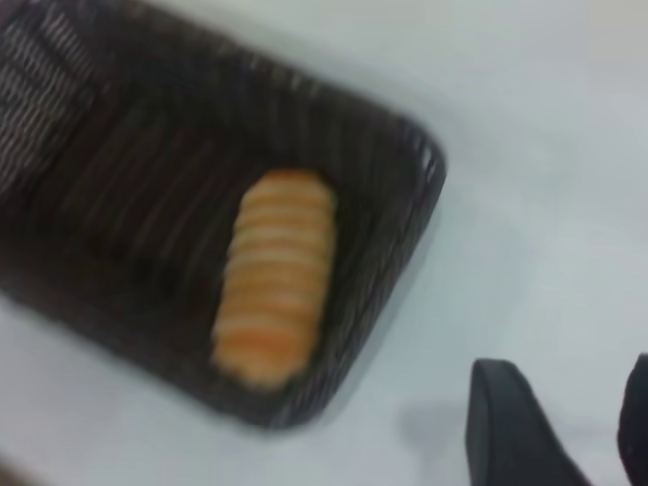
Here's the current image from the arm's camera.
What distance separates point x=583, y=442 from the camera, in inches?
around 15.4 inches
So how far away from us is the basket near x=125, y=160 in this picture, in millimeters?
around 460 millimeters
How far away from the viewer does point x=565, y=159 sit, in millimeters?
around 441 millimeters
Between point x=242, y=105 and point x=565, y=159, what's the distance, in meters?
around 0.224 meters
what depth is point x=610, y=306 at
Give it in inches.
around 16.2 inches
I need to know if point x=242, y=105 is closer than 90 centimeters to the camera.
yes
